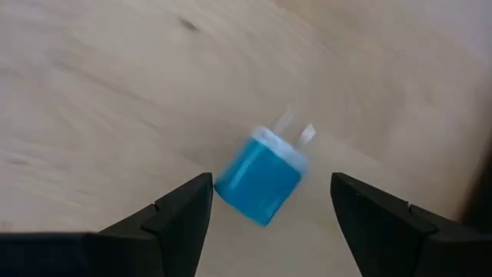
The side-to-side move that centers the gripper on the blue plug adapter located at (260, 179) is 0.5 centimeters to the left.
